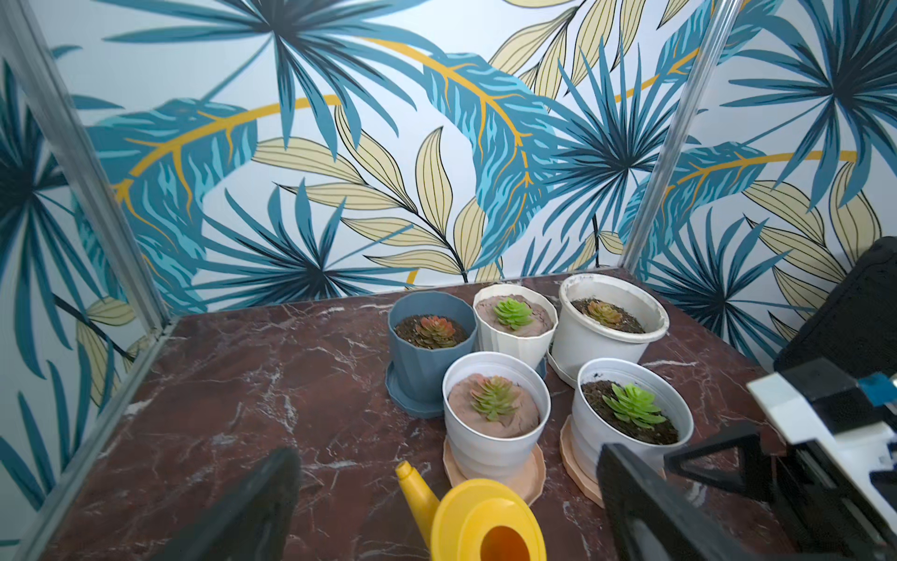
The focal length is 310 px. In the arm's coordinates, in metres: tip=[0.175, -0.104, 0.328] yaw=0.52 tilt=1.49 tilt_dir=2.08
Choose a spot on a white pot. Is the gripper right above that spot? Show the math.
White pot: at (487, 456)
Going straight down, the gripper lands: below the picture
Offset right in the picture ≈ 0.069 m
Offset up in the picture ≈ 0.147 m
Picture right, in the arm's axes = (cos(yaw), sin(yaw)) = (cos(0.52), sin(0.52)) = (0.868, 0.497)
Picture up, in the arm's axes = (-sin(yaw), cos(yaw)) = (-0.497, 0.868)
Move = offset right × picture right + offset up × picture up = 0.069 × (0.868, 0.497) + 0.147 × (-0.497, 0.868) = (-0.013, 0.162) m
Target = tip + move = (0.175, -0.104) + (-0.013, 0.162) = (0.162, 0.058) m
Length of the move = √((-0.013)² + 0.162²) = 0.163 m
Lined up (within 0.02 m)? 0.163 ≥ 0.02, so no
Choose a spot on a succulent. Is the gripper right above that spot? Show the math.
Succulent: at (633, 406)
Going straight down, the gripper lands: below the picture
Offset right in the picture ≈ 0.249 m
Offset up in the picture ≈ 0.198 m
Picture right, in the arm's axes = (cos(yaw), sin(yaw)) = (cos(0.52), sin(0.52)) = (0.868, 0.497)
Picture up, in the arm's axes = (-sin(yaw), cos(yaw)) = (-0.497, 0.868)
Move = offset right × picture right + offset up × picture up = 0.249 × (0.868, 0.497) + 0.198 × (-0.497, 0.868) = (0.118, 0.296) m
Target = tip + move = (0.175, -0.104) + (0.118, 0.296) = (0.293, 0.192) m
Length of the move = √(0.118² + 0.296²) = 0.319 m
Lined up (within 0.02 m)? 0.319 ≥ 0.02, so no
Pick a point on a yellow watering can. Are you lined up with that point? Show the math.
Yellow watering can: at (481, 524)
Going straight down, the gripper lands: below the picture
Offset right in the picture ≈ 0.050 m
Offset up in the picture ≈ 0.072 m
Picture right, in the arm's axes = (cos(yaw), sin(yaw)) = (cos(0.52), sin(0.52)) = (0.868, 0.497)
Picture up, in the arm's axes = (-sin(yaw), cos(yaw)) = (-0.497, 0.868)
Move = offset right × picture right + offset up × picture up = 0.050 × (0.868, 0.497) + 0.072 × (-0.497, 0.868) = (0.008, 0.087) m
Target = tip + move = (0.175, -0.104) + (0.008, 0.087) = (0.183, -0.017) m
Length of the move = √(0.008² + 0.087²) = 0.087 m
Lined up (within 0.02 m)? 0.087 ≥ 0.02, so no
